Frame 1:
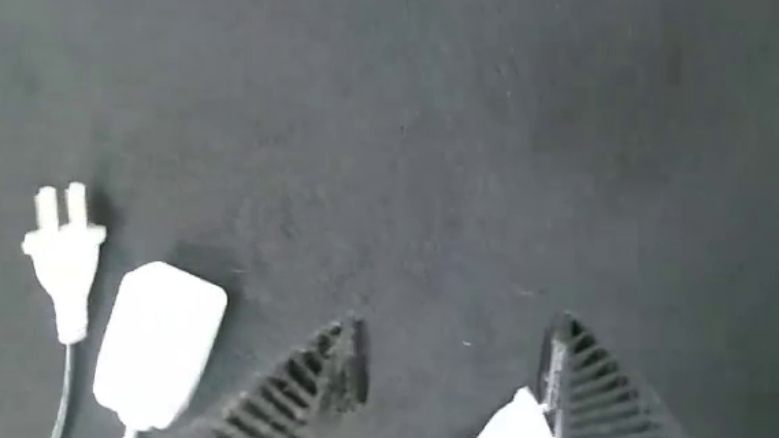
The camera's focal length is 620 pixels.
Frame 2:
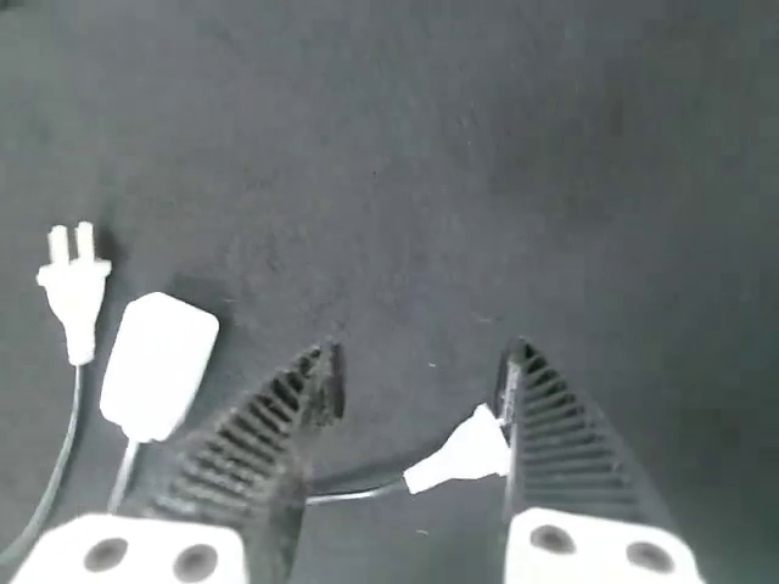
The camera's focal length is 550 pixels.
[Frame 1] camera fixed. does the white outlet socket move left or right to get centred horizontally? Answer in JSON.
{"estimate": "right"}
